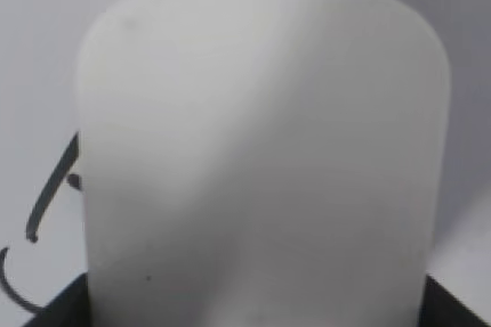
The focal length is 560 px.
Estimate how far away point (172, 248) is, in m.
0.098
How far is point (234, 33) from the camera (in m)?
0.088
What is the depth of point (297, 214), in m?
0.096
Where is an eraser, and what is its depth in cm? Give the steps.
Pixel: (263, 213)
Endpoints: (87, 236), (431, 236)
Size in the image = 431 - 87 = 344 px
Real size ~ 5.9 cm
Distance = focal length * real size / size in the image = 560 * 5.9 / 344 = 9.6 cm
